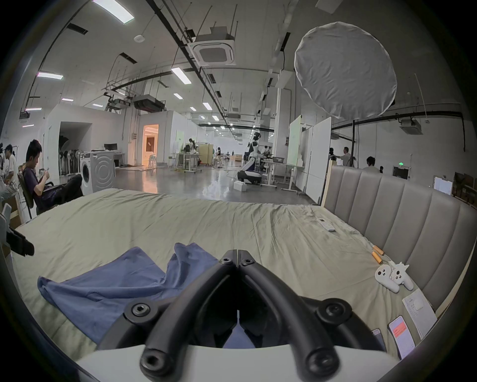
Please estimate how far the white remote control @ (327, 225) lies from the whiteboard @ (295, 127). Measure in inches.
Estimated: 152.8 in.

